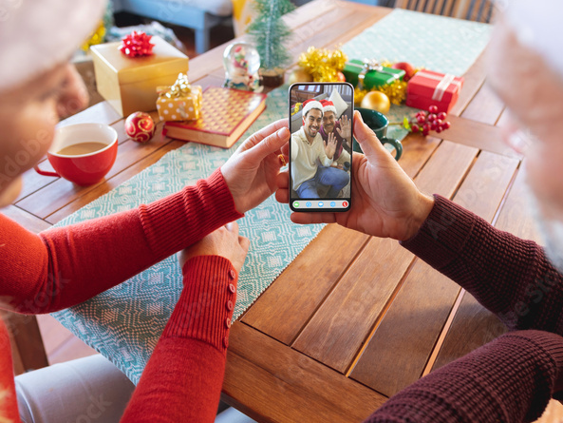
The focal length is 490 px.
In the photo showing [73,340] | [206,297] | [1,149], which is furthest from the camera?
[73,340]

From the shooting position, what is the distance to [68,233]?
74cm

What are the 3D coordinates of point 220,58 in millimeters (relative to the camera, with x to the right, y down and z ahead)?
(-181, -456, 1430)

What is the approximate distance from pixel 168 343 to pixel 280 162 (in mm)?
367

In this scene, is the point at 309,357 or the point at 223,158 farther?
the point at 223,158

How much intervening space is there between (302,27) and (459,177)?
2.97 ft

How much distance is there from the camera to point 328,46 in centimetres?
146

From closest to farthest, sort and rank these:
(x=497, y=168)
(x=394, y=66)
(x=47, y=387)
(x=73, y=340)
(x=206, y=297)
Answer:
(x=206, y=297) → (x=47, y=387) → (x=497, y=168) → (x=394, y=66) → (x=73, y=340)

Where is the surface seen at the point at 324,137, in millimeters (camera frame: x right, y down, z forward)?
(65, -115, 754)

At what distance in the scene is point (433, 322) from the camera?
67 centimetres

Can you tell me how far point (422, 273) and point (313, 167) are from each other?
0.22 metres

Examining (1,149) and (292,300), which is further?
(292,300)

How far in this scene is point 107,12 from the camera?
249cm

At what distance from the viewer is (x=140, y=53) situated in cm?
111

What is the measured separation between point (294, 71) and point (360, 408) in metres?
0.93

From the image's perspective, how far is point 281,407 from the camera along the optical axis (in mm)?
562

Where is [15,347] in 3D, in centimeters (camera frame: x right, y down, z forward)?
(-55, 28, 103)

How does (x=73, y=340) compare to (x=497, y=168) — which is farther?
(x=73, y=340)

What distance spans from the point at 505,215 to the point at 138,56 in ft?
2.75

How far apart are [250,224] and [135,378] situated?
298 mm

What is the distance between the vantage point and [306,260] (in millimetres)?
746

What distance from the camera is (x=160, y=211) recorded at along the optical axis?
29.6 inches

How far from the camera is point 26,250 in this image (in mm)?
680
